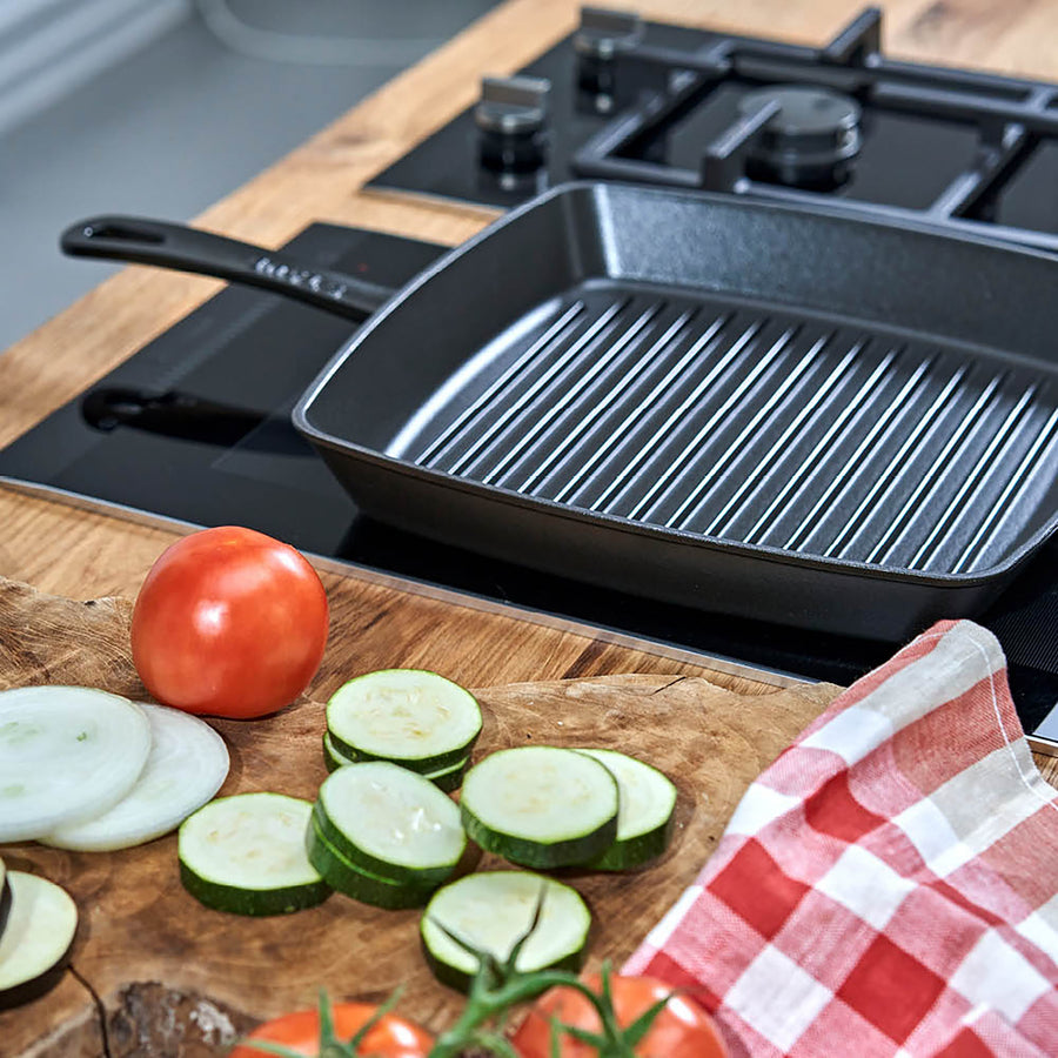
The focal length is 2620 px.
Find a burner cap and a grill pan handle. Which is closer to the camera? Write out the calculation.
Burner cap: pixel (804, 134), depth ≈ 144.2 cm
Grill pan handle: pixel (221, 262), depth ≈ 120.7 cm
Comparison: 120.7 < 144.2
Closer: grill pan handle
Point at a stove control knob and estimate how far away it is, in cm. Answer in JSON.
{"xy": [513, 124], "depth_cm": 145.2}
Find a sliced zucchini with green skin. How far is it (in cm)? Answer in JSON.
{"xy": [503, 924], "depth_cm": 86.6}
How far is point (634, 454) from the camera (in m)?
1.15
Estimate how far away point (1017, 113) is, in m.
1.45
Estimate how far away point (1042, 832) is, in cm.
93.3
